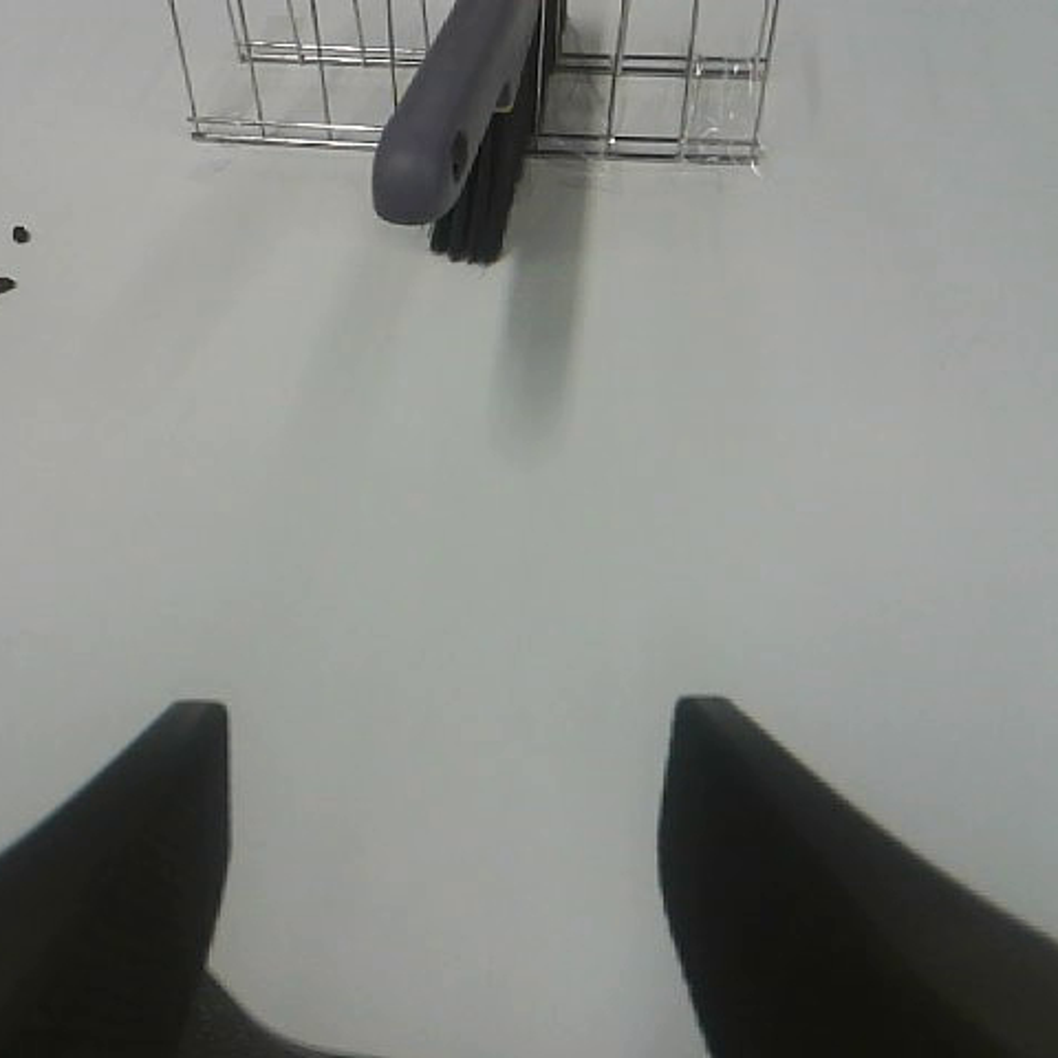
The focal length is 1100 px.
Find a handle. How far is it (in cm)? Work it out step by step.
Location: (470, 71)
Edge pixels: (413, 82), (485, 123)
Size in the image = √((485 - 413)² + (123 - 82)²) = 83 px
Real size ≈ 2.9 cm
Depth = focal length × real size / size in the image = 1100 × 2.9 / 83 = 38.4 cm
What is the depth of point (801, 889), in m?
0.083
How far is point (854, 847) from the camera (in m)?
0.087
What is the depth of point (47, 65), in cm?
64.8
